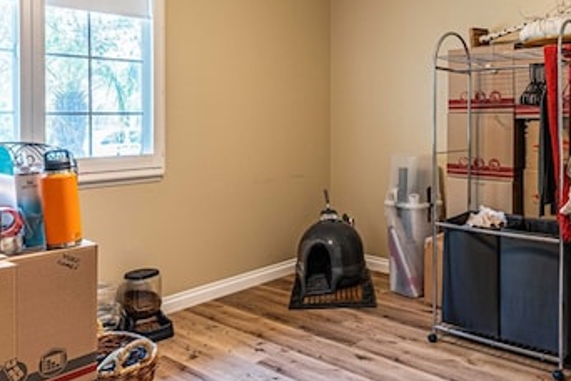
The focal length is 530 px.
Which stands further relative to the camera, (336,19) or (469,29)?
(336,19)

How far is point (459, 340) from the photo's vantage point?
2.91m

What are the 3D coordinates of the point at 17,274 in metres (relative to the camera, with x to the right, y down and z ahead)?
(-0.73, 0.22, 1.69)

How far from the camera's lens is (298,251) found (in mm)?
4048

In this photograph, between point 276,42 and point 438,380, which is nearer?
point 438,380

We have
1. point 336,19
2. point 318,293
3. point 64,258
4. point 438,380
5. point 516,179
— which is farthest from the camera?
point 336,19

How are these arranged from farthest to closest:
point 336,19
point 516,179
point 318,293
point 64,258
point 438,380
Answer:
point 336,19, point 318,293, point 516,179, point 438,380, point 64,258

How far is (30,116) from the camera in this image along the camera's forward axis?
9.73 ft

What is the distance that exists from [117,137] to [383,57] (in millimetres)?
1978

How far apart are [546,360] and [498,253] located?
55 cm

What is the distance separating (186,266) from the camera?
145 inches

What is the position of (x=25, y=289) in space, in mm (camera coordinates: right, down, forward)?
(-716, 270, 1723)

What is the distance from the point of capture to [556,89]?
7.44 feet

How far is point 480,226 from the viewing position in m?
2.74

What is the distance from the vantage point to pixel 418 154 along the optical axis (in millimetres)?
3808

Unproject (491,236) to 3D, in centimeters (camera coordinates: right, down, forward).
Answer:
(106, 24, 262)

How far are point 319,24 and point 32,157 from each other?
112 inches

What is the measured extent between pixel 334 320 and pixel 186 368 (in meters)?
0.91

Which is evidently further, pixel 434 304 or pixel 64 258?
pixel 434 304

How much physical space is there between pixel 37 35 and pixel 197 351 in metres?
1.84

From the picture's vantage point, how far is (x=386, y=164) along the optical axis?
13.4ft

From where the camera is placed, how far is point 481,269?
106 inches

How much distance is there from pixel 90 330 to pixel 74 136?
1.57 m
